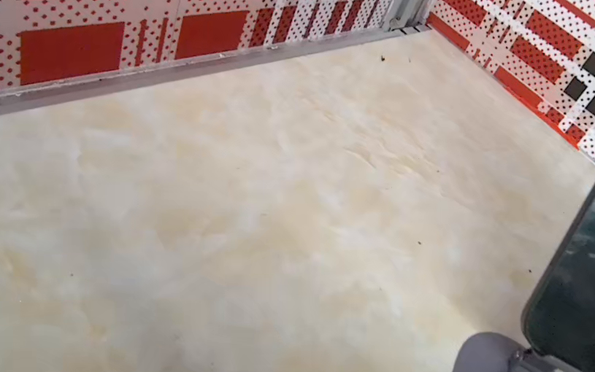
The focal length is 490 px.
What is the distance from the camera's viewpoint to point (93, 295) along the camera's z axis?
0.238 m

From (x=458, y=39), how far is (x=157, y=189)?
1.523 ft

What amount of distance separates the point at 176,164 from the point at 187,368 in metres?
0.115

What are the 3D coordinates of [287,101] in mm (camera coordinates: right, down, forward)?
(-4, -61, 378)

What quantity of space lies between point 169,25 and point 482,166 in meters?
0.282

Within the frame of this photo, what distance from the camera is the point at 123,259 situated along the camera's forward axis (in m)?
0.253

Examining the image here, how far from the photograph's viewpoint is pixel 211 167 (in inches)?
12.17

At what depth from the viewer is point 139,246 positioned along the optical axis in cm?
26.0

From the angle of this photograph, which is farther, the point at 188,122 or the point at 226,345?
the point at 188,122

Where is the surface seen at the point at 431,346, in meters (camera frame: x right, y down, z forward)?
(0.076, 0.083, 0.270)

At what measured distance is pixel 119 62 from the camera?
0.408 metres

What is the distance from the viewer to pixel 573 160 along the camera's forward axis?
47.1cm

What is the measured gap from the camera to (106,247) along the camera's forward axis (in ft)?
0.834

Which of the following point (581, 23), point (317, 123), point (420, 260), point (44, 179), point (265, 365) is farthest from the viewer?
point (581, 23)

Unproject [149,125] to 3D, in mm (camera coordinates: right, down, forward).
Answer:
(-86, -35, 316)

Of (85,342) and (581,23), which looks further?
(581,23)

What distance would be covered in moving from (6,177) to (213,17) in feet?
0.747

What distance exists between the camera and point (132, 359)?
22.5cm

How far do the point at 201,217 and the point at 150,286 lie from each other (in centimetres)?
4.7

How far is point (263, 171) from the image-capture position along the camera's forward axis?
32.0cm

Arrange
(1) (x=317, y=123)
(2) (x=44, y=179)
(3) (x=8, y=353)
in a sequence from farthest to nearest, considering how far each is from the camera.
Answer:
1. (1) (x=317, y=123)
2. (2) (x=44, y=179)
3. (3) (x=8, y=353)

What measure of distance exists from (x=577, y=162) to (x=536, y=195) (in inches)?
4.16

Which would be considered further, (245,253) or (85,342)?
(245,253)
